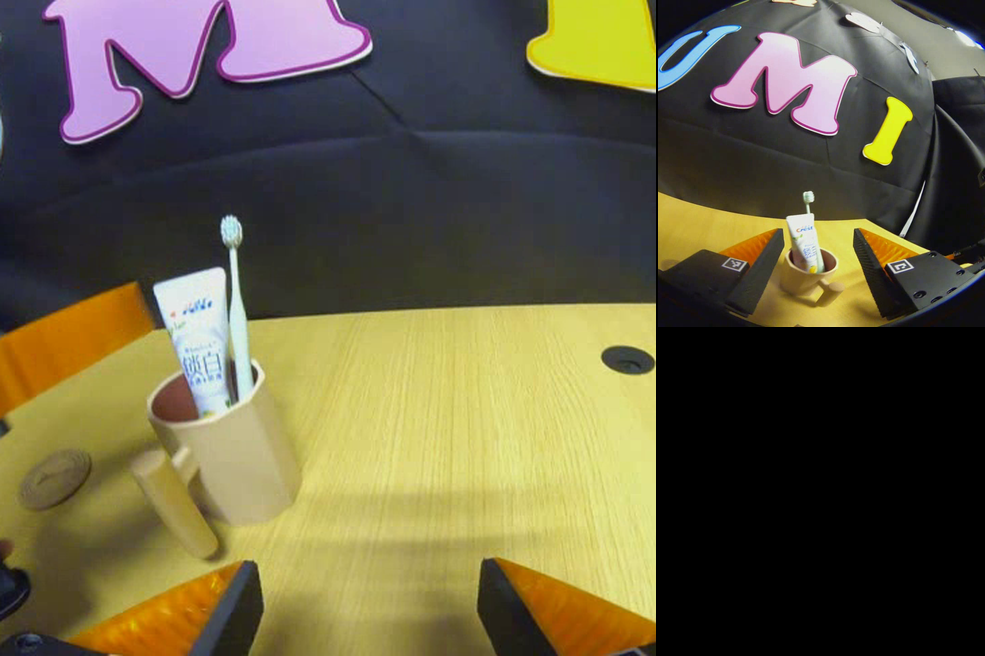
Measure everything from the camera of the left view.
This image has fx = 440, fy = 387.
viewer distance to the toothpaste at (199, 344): 0.257 meters.
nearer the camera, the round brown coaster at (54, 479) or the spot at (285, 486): The spot at (285, 486).
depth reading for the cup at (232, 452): 0.233 meters.
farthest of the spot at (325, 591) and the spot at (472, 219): The spot at (472, 219).
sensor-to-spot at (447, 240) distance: 0.463 meters.
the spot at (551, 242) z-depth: 0.433 meters.
